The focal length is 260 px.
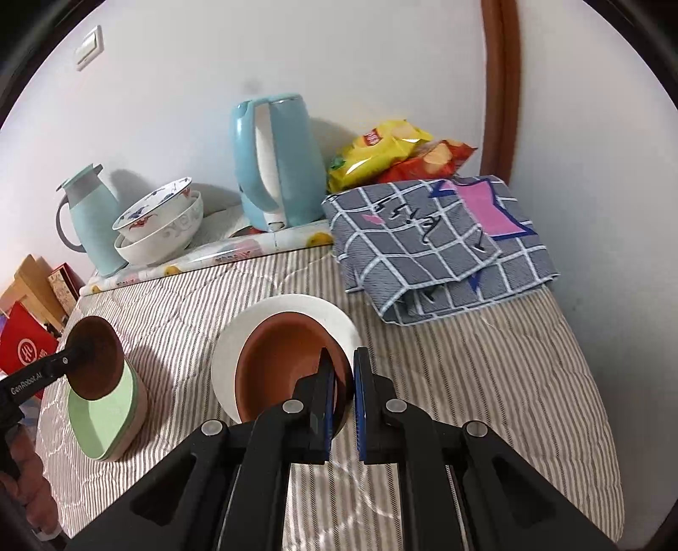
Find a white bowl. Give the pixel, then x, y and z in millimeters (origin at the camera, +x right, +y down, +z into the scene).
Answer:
[326, 311], at (-15, 19, 217)

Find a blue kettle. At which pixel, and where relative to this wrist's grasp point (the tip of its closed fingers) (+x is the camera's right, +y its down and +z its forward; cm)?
[276,165], offset (-9.1, -19.9, 18.0)

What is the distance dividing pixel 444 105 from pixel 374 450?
1.804ft

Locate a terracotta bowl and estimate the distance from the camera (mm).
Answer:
(283,365), 128 mm

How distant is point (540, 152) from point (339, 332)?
46.9cm

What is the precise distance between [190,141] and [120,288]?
315 mm

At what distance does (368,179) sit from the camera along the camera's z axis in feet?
1.260

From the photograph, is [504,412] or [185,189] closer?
[504,412]

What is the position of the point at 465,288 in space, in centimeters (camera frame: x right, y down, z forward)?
(13.6, 0.0, 27.2)

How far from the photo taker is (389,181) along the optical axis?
0.376 meters

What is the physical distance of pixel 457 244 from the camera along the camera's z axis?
28.3 cm

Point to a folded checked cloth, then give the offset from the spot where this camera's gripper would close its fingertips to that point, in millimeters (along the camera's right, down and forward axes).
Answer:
(437, 241), offset (106, -91, 157)

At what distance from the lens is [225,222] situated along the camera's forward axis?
44.9 cm

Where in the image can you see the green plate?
[106,419]

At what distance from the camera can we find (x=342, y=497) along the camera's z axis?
6.20 inches

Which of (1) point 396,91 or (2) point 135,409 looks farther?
(1) point 396,91

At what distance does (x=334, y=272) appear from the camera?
1.064 ft

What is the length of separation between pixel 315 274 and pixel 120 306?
0.363m

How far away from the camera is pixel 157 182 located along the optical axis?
42.1 cm

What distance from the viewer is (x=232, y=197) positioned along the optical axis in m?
0.487

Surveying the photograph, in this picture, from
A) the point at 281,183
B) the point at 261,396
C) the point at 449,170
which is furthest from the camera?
the point at 281,183

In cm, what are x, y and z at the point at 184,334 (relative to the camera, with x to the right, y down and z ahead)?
(-20.2, 5.8, 28.2)
